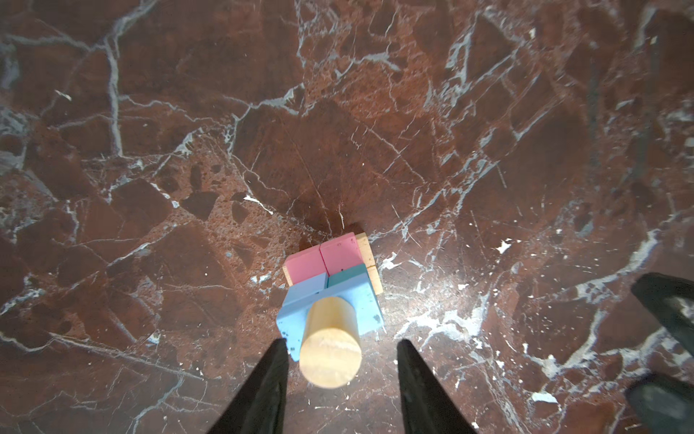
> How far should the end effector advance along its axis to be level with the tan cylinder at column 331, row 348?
1.5 centimeters
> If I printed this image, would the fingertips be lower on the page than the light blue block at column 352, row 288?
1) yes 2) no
1
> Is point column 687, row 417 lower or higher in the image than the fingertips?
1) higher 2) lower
2
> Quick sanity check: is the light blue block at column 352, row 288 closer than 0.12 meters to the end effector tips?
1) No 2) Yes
2
